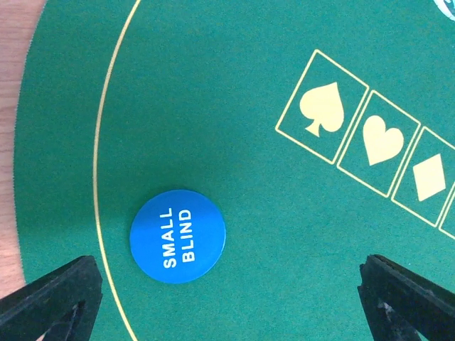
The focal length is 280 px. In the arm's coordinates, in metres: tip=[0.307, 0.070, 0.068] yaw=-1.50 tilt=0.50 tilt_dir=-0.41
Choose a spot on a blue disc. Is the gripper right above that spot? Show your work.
Blue disc: at (178, 236)
Where the gripper would land: (205, 239)
Gap right in the image ≈ -0.014 m
Gap up in the image ≈ 0.002 m
Image right, in the arm's axes = (cos(yaw), sin(yaw)) = (cos(-1.50), sin(-1.50)) = (0.071, -0.997)
Image up, in the arm's axes = (-sin(yaw), cos(yaw)) = (0.997, 0.071)
Move = gap right * image right + gap up * image up = -0.014 * (0.071, -0.997) + 0.002 * (0.997, 0.071) = (0.001, 0.014) m
New position = tip + move = (0.307, 0.070) + (0.001, 0.014) = (0.308, 0.084) m
Distance to move = sqrt(0.001^2 + 0.014^2) = 0.014 m
Lined up (within 0.02 m)? 0.014 < 0.02, so yes
